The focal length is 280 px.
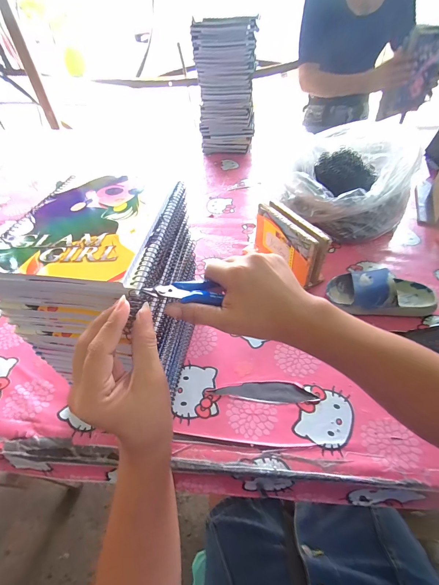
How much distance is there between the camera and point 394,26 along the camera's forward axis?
110.8cm

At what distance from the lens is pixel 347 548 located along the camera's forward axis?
0.390 meters

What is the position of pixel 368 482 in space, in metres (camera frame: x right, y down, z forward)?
(0.172, 0.220, 0.328)

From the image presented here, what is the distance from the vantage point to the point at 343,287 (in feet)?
1.698

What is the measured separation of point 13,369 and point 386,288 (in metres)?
0.610

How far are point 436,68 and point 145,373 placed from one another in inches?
52.63

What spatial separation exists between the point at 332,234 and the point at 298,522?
516 millimetres

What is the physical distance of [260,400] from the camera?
1.303 feet

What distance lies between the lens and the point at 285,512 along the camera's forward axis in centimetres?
43.7

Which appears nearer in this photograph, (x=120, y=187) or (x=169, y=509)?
(x=169, y=509)

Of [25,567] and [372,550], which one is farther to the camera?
[25,567]

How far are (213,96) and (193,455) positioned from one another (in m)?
0.986

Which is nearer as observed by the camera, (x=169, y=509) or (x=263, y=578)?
(x=169, y=509)

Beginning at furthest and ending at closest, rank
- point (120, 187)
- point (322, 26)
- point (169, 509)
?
point (322, 26), point (120, 187), point (169, 509)

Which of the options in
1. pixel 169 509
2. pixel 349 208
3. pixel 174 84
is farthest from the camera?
pixel 174 84

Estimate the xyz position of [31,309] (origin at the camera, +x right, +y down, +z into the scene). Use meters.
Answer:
(-0.190, 0.017, 0.287)

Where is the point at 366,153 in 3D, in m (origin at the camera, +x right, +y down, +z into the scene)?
(0.354, -0.335, 0.687)

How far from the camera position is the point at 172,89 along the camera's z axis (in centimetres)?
155.5

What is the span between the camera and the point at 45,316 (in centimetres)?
29.0

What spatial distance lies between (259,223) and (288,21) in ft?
5.160

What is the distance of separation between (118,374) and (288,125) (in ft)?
4.975

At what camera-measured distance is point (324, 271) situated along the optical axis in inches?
23.91

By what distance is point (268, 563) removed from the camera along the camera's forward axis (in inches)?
14.59
